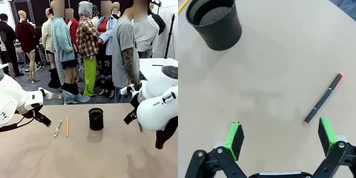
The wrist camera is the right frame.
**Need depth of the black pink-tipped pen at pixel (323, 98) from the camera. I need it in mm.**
246

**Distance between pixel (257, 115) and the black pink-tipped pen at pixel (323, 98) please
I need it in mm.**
130

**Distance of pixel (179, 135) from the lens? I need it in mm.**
227

